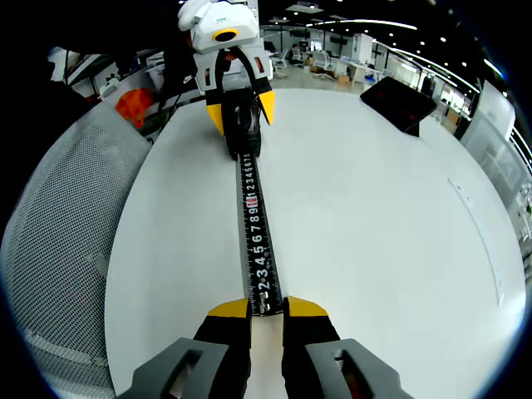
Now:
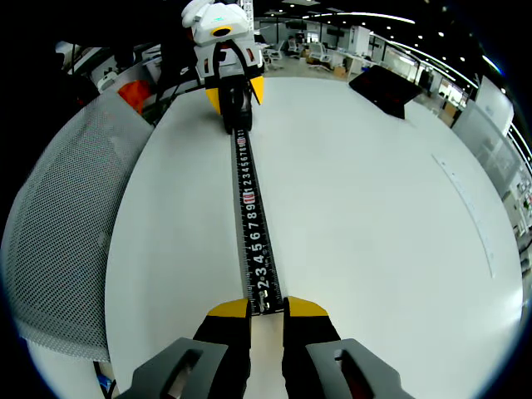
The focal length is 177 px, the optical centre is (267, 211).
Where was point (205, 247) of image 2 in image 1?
[210, 304]
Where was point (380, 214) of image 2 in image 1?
[401, 259]
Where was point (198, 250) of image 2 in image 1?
[202, 307]
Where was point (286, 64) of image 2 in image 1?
[290, 73]
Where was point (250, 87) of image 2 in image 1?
[259, 104]
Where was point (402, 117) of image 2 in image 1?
[417, 135]
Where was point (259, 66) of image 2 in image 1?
[270, 78]
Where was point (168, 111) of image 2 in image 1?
[168, 125]
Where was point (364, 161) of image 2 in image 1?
[385, 194]
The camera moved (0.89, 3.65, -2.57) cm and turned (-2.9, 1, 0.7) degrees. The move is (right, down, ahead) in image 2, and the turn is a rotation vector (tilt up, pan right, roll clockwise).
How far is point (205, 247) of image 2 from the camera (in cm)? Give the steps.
Match in image 1: (210, 304)
Lens distortion: too large to triangulate
Depth ≈ 15.1 cm
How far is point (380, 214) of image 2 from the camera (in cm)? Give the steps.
Match in image 1: (401, 259)
Lens distortion: too large to triangulate
Depth ≈ 16.3 cm
